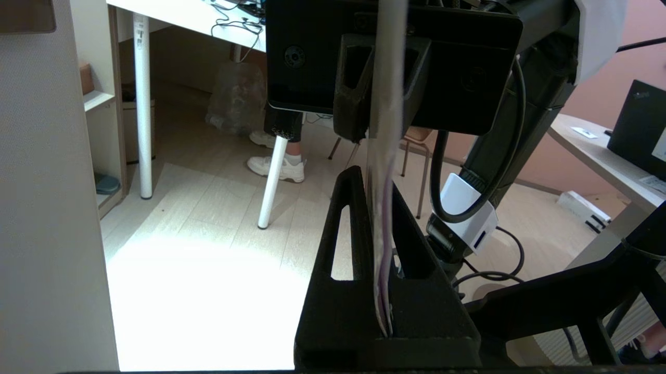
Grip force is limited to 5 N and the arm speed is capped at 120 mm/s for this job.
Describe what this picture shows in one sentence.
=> A black robot gripper and arm parts fill the foreground of a tilted view of a room with a pale floor, desks, and a person's legs near a desk.
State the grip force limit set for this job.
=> 5 N
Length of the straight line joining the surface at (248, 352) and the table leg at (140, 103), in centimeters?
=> 87.0 centimetres.
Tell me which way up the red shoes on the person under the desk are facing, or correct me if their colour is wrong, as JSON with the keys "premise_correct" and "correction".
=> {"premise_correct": false, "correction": "The shoes are white, not red."}
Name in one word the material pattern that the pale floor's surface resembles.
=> Wood
